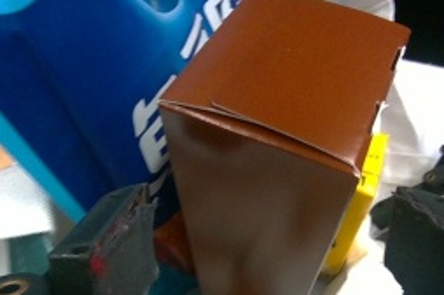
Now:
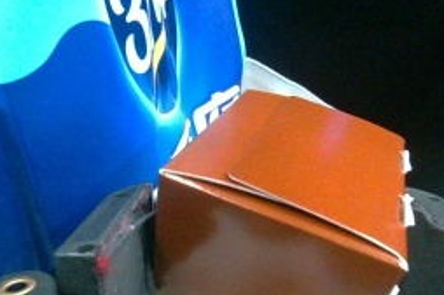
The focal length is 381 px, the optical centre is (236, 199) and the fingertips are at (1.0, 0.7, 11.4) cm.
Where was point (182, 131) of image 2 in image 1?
[192, 25]
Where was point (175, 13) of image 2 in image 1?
out of view
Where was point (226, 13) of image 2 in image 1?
out of view
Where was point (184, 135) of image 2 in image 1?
[194, 29]
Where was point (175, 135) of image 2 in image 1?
[184, 30]
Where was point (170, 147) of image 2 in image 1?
[179, 44]
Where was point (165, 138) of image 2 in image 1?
[173, 37]
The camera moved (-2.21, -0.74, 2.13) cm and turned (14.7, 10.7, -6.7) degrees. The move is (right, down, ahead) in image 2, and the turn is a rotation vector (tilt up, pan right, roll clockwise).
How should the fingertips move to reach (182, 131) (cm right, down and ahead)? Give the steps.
Same point in image 1: (192, 25)
Lens distortion: small
Without the rotation = (192, 25) rotated by (-14.7, -10.7, 6.7) degrees = (138, 121)
Disparity in x = 138 - 182 = -44 px
Pixels from centre = 138 - 236 = -98 px
Depth = (focal length * move right - pixels from centre * move ahead) / disparity = (381 * (-2.21) - (-98) * 2.13) / (-44) = (-842.01 - (-208.74)) / (-44) = -633.27 / (-44) = 14.4 cm
Right of the camera = (x - centre x) * depth / focal length = (182 - 236) * 14.4 / 381 = -2.0 cm
Down from the camera = (y - centre y) * depth / focal length = (131 - 199) * 14.4 / 381 = -2.6 cm
From the fingertips = (right, down, depth) - fingertips = (-2.0, -2.6, 14.4) - (1.0, 0.7, 11.4) = (-3.0, -3.3, 3.0) cm
Would closing now pinch that exact spot? no
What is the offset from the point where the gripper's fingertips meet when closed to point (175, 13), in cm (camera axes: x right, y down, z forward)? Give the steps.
Same point in image 1: out of view, so can't triangulate
Depth ~ 14.7 cm
Right of the camera = (x - centre x) * depth / focal length = (175 - 236) * 14.7 / 381 = -2.4 cm
Down from the camera = (y - centre y) * depth / focal length = (13 - 199) * 14.7 / 381 = -7.2 cm
From the fingertips = (right, down, depth) - fingertips = (-2.4, -7.2, 14.7) - (1.0, 0.7, 11.4) = (-3.4, -7.9, 3.3) cm
Would closing now pinch that exact spot? no
